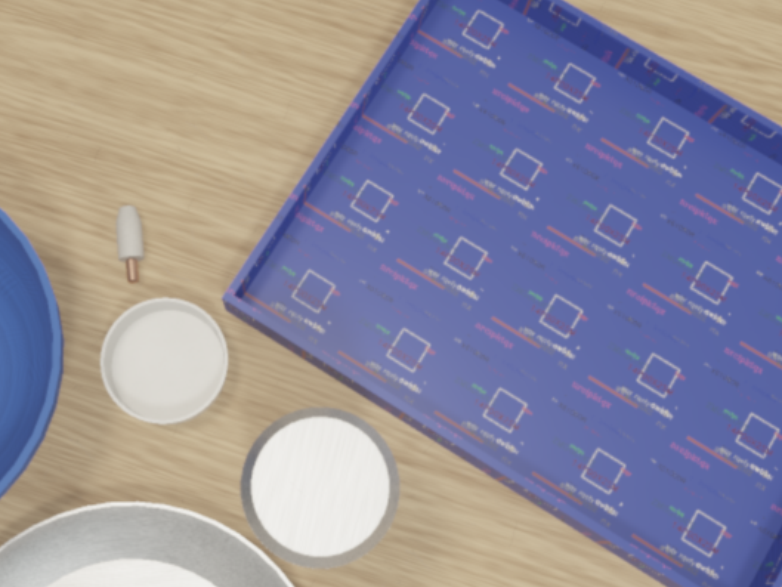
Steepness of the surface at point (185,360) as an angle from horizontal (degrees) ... 0
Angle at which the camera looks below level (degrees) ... 77
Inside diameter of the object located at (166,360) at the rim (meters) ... 0.05
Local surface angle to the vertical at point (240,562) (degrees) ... 60
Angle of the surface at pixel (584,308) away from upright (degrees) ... 90
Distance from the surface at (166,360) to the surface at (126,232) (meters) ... 0.06
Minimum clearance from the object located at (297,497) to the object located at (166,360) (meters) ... 0.03
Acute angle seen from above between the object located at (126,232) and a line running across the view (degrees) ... 83
